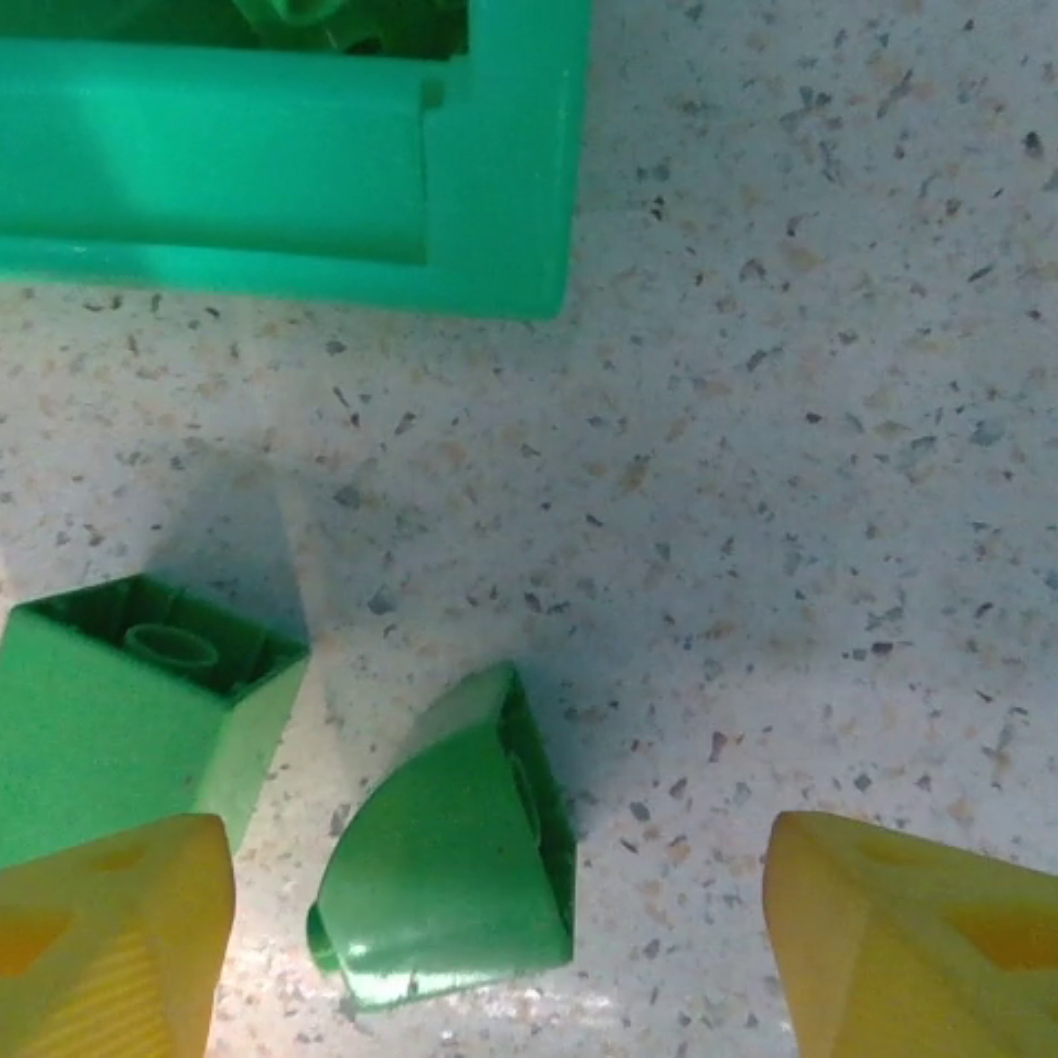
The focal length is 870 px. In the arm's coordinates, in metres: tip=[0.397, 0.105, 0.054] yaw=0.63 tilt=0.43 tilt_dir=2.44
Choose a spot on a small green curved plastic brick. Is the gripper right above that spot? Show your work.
Small green curved plastic brick: at (450, 862)
Spot straight below the gripper: (505, 823)
Gap right in the image ≈ -0.006 m
Gap up in the image ≈ -0.005 m
Image right, in the arm's axes = (cos(yaw), sin(yaw)) = (cos(0.63), sin(0.63)) = (0.808, 0.589)
Image up, in the arm's axes = (-sin(yaw), cos(yaw)) = (-0.589, 0.808)
Move = gap right * image right + gap up * image up = -0.006 * (0.808, 0.589) + (-0.005) * (-0.589, 0.808) = (-0.002, -0.008) m
Goal = tip + move = (0.397, 0.105) + (-0.002, -0.008) = (0.395, 0.097) m
Distance to move = sqrt((-0.002)^2 + (-0.008)^2) = 0.008 m
Lined up (within 0.02 m)? 0.008 < 0.02, so yes
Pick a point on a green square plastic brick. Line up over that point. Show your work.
Green square plastic brick: at (106, 739)
Spot straight below the gripper: (505, 823)
Gap right in the image ≈ -0.051 m
Gap up in the image ≈ 0.009 m
Image right, in the arm's axes = (cos(yaw), sin(yaw)) = (cos(0.63), sin(0.63)) = (0.808, 0.589)
Image up, in the arm's axes = (-sin(yaw), cos(yaw)) = (-0.589, 0.808)
Move = gap right * image right + gap up * image up = -0.051 * (0.808, 0.589) + 0.009 * (-0.589, 0.808) = (-0.047, -0.023) m
Goal = tip + move = (0.397, 0.105) + (-0.047, -0.023) = (0.350, 0.082) m
Distance to move = sqrt((-0.047)^2 + (-0.023)^2) = 0.052 m
Lined up to begin with (within 0.02 m)? 0.052 >= 0.02, so no
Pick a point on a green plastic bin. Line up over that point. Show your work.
Green plastic bin: at (173, 155)
Spot straight below the gripper: (505, 823)
Gap right in the image ≈ -0.034 m
Gap up in the image ≈ 0.076 m
Image right, in the arm's axes = (cos(yaw), sin(yaw)) = (cos(0.63), sin(0.63)) = (0.808, 0.589)
Image up, in the arm's axes = (-sin(yaw), cos(yaw)) = (-0.589, 0.808)
Move = gap right * image right + gap up * image up = -0.034 * (0.808, 0.589) + 0.076 * (-0.589, 0.808) = (-0.072, 0.041) m
Goal = tip + move = (0.397, 0.105) + (-0.072, 0.041) = (0.325, 0.146) m
Distance to move = sqrt((-0.072)^2 + 0.041^2) = 0.083 m
Lined up to begin with (within 0.02 m)? 0.083 >= 0.02, so no
